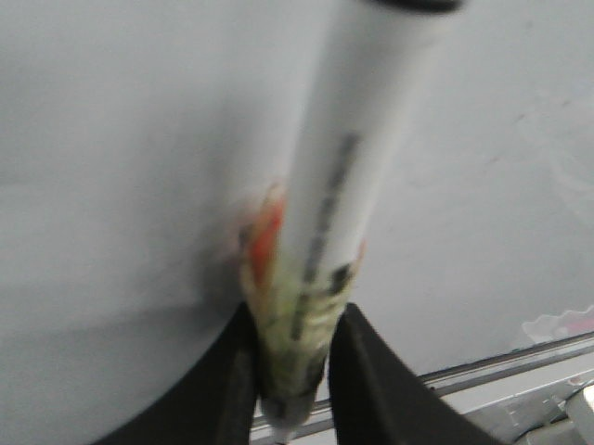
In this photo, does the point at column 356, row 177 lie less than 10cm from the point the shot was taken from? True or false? true
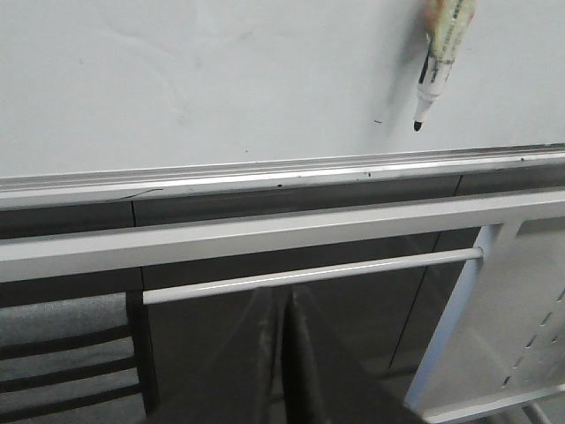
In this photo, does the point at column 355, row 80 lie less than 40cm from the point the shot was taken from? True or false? true
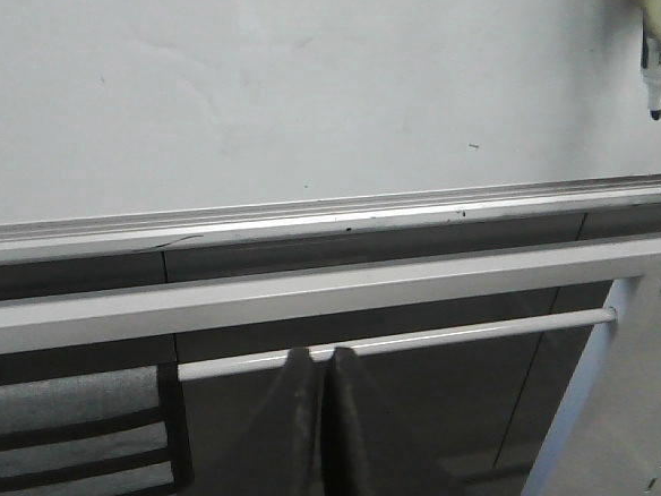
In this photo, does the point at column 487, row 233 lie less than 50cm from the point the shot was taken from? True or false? true
